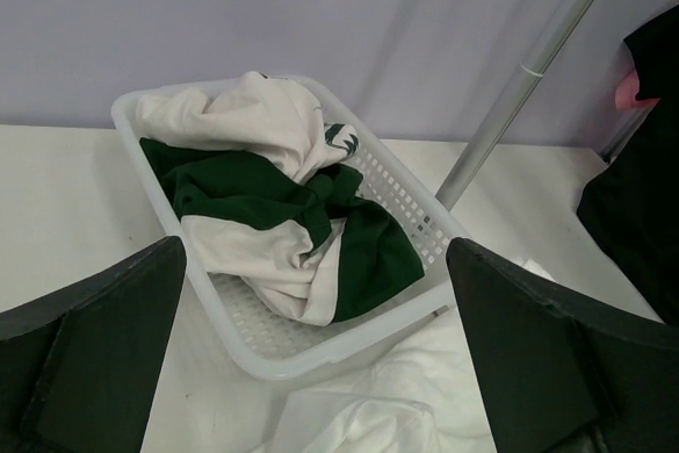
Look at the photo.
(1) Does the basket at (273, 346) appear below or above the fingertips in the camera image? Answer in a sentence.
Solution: In the camera image, the basket at (273, 346) is below the fingertips.
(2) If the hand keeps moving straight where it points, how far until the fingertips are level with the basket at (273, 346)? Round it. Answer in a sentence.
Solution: The basket lies ahead of the gripper tips, along the gripper axis, by 0.08m.
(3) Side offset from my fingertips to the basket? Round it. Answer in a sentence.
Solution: The horizontal offset in the image from the tool tip to the basket is 0.05m left.
